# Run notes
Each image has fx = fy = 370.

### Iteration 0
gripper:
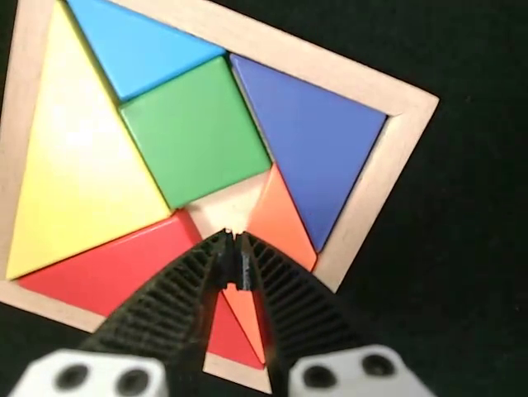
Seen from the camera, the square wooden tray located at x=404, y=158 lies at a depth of 0.116 meters.

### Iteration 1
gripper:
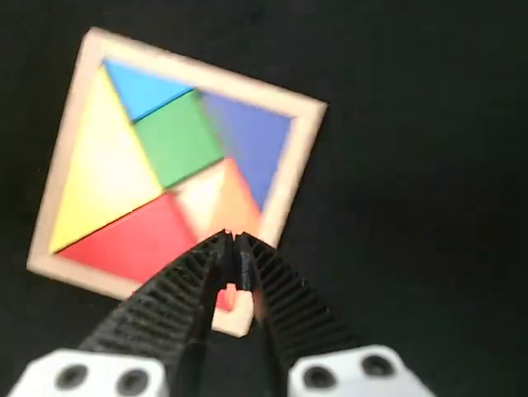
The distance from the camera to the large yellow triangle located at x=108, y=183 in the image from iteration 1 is 0.188 meters.
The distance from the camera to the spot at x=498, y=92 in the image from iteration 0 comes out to 0.111 meters.
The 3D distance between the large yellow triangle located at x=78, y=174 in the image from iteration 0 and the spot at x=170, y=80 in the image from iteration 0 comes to 0.044 meters.
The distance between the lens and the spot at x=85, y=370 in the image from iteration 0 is 0.074 meters.
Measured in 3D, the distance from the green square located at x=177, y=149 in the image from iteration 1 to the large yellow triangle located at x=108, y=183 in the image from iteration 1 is 0.039 meters.
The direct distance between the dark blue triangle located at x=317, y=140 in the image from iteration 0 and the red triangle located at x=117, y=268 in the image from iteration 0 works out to 0.084 meters.
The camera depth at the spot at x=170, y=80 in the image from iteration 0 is 0.114 meters.
